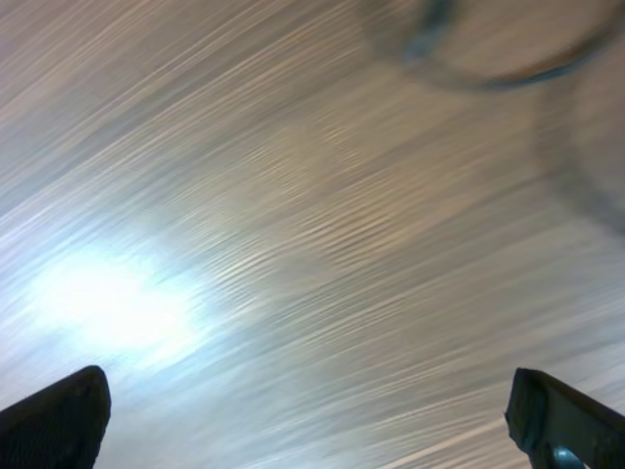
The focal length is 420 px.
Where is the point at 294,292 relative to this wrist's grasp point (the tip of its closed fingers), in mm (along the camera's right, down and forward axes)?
(-12, 2, 174)

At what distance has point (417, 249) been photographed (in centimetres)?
25.2

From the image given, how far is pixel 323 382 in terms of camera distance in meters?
0.269

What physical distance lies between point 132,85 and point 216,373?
20.1 centimetres

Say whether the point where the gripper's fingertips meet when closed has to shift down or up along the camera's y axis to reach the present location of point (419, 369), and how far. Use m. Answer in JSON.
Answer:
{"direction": "down", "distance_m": 0.048}

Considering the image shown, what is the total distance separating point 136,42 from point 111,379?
0.233 m

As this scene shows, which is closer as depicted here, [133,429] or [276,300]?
[276,300]

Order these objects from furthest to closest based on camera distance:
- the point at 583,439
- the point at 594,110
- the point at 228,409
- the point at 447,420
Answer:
the point at 228,409, the point at 447,420, the point at 594,110, the point at 583,439

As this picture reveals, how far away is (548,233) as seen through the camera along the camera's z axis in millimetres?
237

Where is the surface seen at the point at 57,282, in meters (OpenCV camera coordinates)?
(-0.183, 0.034, 0.304)

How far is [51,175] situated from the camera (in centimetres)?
29.9

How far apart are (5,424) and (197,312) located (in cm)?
22.0

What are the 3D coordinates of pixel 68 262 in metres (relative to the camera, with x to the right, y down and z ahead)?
(-0.174, 0.020, 0.301)

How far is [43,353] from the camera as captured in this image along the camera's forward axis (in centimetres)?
31.0

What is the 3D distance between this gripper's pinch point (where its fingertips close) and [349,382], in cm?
18.2

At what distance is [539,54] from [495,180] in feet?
0.241

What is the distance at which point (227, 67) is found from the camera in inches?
10.57

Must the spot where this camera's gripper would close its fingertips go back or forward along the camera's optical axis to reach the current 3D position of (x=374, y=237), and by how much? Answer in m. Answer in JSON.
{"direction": "forward", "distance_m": 0.162}

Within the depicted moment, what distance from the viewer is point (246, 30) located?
0.265m

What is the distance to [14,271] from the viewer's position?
1.017 feet

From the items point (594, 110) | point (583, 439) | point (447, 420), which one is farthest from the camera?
point (447, 420)

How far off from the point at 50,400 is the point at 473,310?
22.4 cm

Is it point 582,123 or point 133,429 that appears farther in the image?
point 133,429

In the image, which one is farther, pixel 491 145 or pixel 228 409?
pixel 228 409

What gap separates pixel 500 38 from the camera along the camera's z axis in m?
0.236

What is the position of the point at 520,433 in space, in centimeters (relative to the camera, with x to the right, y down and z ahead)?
(4.6, 4.4, 9.3)

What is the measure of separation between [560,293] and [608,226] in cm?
4.5
